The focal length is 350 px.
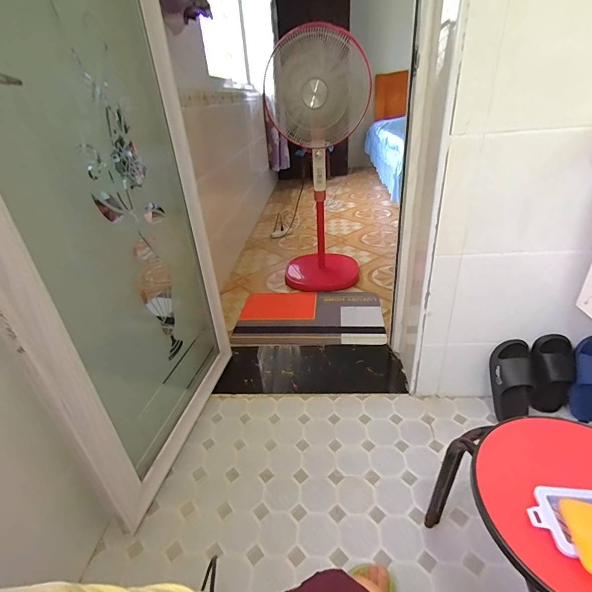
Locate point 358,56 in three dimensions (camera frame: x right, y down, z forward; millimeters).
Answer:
(243, -931, 1355)

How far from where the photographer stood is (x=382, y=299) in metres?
1.692

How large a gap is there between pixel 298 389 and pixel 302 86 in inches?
46.93

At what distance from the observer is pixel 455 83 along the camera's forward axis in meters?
0.739

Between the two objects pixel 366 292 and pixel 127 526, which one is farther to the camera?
pixel 366 292

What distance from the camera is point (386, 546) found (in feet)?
2.668

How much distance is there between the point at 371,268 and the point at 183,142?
1.261 metres

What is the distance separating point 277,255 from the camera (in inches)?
85.55

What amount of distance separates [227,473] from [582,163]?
1189 mm

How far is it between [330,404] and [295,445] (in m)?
0.192

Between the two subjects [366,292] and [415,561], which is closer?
[415,561]

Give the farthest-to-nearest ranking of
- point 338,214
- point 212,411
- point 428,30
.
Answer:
point 338,214 > point 212,411 > point 428,30

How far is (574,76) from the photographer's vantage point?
31.43 inches

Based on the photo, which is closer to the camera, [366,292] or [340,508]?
[340,508]

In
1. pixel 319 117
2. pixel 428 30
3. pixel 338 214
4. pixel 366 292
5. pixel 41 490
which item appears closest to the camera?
pixel 41 490

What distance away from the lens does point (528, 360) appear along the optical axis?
1005mm

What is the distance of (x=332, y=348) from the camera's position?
143.0 centimetres

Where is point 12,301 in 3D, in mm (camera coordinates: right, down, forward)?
(-509, 9, 625)

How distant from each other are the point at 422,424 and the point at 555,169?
2.543ft

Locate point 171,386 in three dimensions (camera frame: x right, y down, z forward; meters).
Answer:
(-0.398, 0.289, 1.112)

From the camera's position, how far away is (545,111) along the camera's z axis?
856 mm

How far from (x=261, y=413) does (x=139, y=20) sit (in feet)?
3.847

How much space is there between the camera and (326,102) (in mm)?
1463
